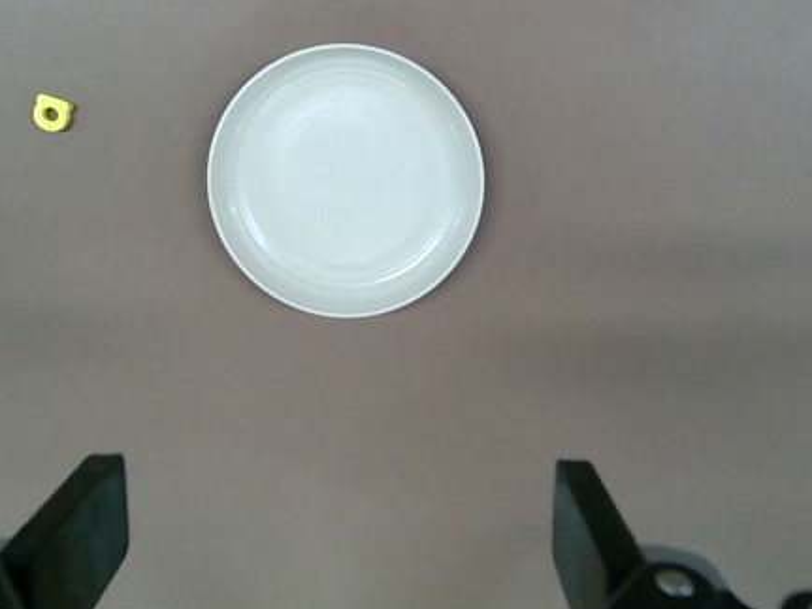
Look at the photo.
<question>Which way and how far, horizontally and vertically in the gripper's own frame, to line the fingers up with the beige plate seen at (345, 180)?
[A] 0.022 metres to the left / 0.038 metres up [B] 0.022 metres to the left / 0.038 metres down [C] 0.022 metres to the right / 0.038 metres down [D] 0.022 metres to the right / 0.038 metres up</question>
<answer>A</answer>
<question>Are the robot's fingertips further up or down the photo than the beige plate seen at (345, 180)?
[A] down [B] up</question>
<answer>A</answer>
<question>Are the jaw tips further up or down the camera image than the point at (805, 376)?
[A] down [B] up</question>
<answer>A</answer>
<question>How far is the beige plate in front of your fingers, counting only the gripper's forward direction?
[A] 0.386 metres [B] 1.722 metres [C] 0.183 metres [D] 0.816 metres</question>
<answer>A</answer>
